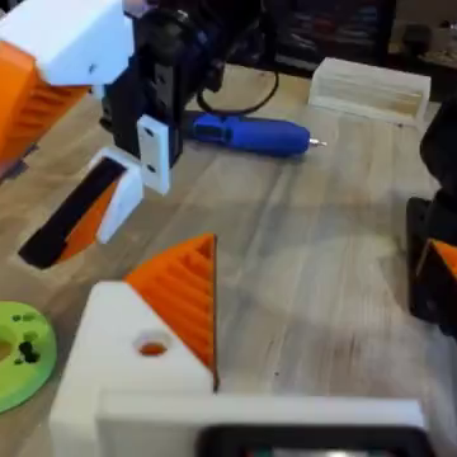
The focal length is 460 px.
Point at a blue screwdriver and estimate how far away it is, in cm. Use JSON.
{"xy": [250, 131], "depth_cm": 59.8}
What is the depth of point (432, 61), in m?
1.645
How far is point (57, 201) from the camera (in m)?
0.496
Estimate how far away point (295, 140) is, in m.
0.599
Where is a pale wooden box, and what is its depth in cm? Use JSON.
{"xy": [373, 88], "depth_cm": 75.7}
